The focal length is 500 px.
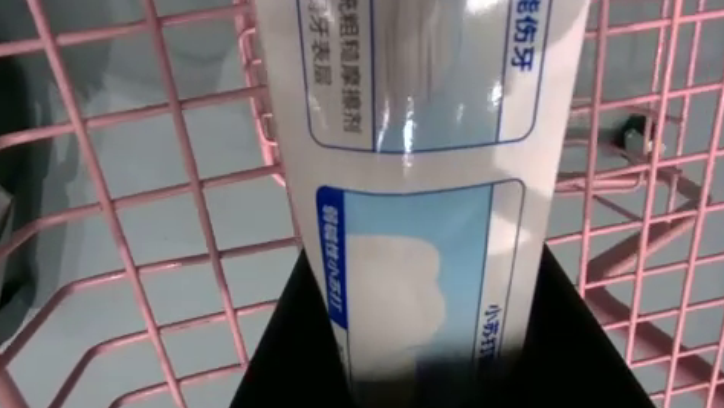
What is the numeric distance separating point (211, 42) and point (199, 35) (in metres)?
0.017

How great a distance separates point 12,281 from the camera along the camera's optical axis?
2.695ft

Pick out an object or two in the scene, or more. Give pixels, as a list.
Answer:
- long white toothpaste box (408, 80)

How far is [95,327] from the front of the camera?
92.7 cm

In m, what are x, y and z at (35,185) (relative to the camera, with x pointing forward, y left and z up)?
(0.820, 0.528, 0.029)

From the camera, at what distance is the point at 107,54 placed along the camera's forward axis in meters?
0.720

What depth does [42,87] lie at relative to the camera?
0.760m

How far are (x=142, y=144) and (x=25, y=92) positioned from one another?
0.180 metres

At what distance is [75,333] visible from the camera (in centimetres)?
93.2

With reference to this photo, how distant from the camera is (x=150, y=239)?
33.08 inches

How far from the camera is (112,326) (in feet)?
3.034

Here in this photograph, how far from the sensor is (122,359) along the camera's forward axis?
92.1 cm

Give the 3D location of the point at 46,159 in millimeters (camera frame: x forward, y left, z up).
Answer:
(804, 500, 69)
